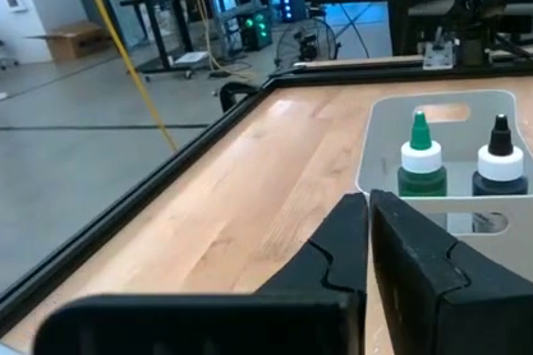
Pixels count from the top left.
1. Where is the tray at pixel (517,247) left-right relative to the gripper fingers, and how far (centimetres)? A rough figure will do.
Right by 12 cm
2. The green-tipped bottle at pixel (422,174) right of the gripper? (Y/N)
Y
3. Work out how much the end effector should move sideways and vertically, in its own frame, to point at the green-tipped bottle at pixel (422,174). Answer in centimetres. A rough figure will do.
Right by 6 cm; down by 7 cm
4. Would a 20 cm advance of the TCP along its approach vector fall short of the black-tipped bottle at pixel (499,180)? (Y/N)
N
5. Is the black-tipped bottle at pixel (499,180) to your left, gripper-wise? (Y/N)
N
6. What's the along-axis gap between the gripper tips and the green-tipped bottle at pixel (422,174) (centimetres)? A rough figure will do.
About 16 cm
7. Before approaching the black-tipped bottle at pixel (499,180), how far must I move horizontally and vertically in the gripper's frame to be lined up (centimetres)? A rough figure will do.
Right by 10 cm; down by 6 cm
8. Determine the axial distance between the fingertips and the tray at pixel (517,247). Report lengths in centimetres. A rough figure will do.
About 13 cm
